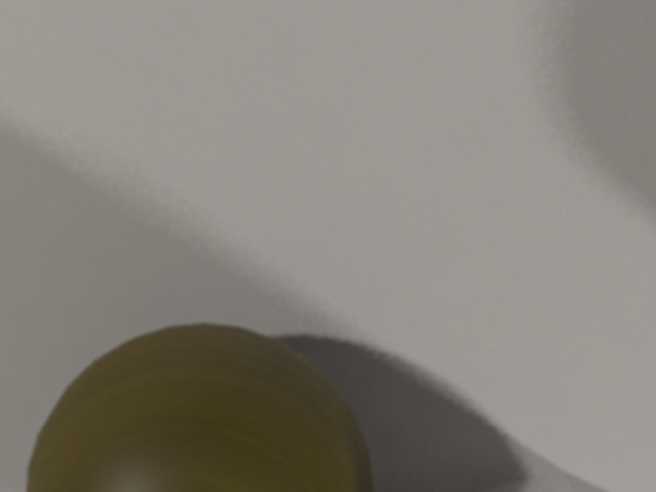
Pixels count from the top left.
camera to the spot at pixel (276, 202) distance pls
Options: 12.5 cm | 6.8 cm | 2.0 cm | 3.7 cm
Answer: 12.5 cm
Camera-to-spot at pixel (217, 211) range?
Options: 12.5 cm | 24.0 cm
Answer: 12.5 cm
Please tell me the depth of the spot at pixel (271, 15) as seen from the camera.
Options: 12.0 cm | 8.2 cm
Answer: 12.0 cm
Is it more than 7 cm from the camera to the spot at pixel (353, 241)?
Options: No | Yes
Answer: Yes
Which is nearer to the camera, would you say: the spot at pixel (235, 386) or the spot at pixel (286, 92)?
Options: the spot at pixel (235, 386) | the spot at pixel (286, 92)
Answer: the spot at pixel (235, 386)
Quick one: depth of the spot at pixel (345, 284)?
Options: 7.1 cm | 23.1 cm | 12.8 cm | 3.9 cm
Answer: 12.8 cm
